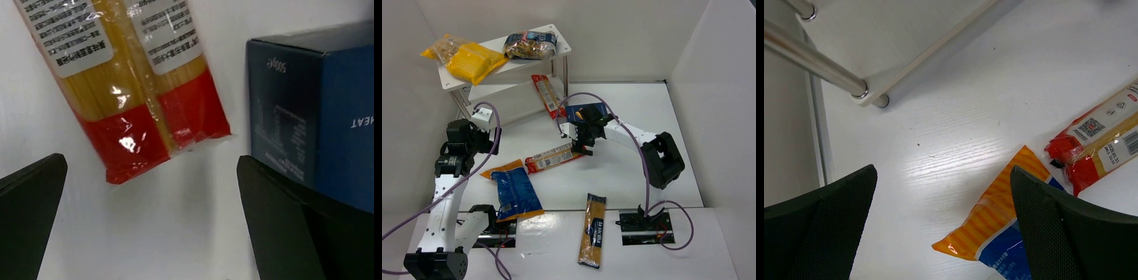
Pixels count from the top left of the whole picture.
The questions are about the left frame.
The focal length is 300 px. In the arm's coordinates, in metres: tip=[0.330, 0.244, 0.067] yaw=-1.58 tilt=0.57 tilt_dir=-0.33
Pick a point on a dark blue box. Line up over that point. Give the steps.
Dark blue box: at (340, 117)
Going straight down, the gripper lands at: (143, 142)
Gap right in the picture ≈ 0.082 m
Gap up in the picture ≈ 0.026 m
Picture right, in the arm's axes = (cos(yaw), sin(yaw)) = (cos(-1.58), sin(-1.58)) = (-0.009, -1.000)
Picture up, in the arm's axes = (-sin(yaw), cos(yaw)) = (1.000, -0.009)
Move = gap right × picture right + gap up × picture up = 0.082 × (-0.009, -1.000) + 0.026 × (1.000, -0.009) = (0.025, -0.082) m
Goal = tip + move = (0.330, 0.244) + (0.025, -0.082) = (0.355, 0.162) m
Distance to move = √(0.025² + (-0.082)²) = 0.086 m
Lined up before moving (within 0.02 m)? 0.086 ≥ 0.02, so no
